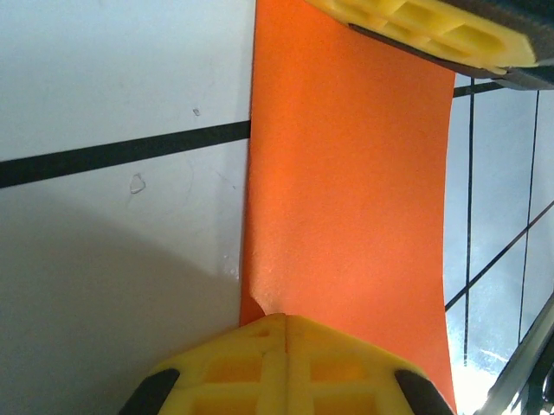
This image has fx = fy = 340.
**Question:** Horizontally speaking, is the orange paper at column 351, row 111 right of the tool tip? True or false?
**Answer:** True.

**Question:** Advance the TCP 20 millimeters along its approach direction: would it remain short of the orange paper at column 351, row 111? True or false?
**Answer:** True.

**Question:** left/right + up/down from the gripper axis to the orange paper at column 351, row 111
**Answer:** 21 millimeters to the right, 53 millimeters up.

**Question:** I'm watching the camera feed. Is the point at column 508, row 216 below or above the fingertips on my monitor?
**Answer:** Above.

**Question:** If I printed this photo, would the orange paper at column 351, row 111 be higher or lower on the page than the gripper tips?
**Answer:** Higher.

